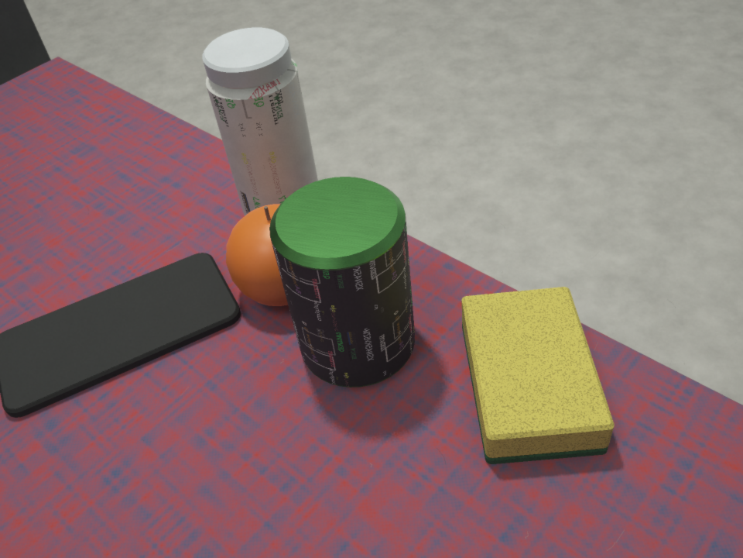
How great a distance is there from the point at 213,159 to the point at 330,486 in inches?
13.21

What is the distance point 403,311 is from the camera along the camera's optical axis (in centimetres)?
40.7

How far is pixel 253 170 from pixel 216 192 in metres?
0.099

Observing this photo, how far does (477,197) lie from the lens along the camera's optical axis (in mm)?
1534

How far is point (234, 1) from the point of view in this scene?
234.4 centimetres

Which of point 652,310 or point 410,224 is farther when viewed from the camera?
point 410,224

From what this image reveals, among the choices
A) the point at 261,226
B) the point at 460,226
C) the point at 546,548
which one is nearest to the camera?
the point at 546,548

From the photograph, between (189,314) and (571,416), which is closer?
(571,416)

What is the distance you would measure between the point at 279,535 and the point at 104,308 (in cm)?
21.3

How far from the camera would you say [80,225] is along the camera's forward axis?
57.0 centimetres

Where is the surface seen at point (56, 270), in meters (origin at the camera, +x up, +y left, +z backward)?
(0.006, 0.239, -0.534)

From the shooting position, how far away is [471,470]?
38.8cm

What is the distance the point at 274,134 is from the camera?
0.476 m

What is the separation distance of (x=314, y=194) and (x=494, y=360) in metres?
0.139

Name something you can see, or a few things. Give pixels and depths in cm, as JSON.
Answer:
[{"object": "can", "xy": [347, 278], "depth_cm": 36.2}, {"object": "phone", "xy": [112, 332], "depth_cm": 47.3}]

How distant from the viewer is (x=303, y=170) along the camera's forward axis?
0.511 m

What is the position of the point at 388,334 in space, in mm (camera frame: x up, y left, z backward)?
(-32, -10, -405)

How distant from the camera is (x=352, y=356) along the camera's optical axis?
40.7 centimetres
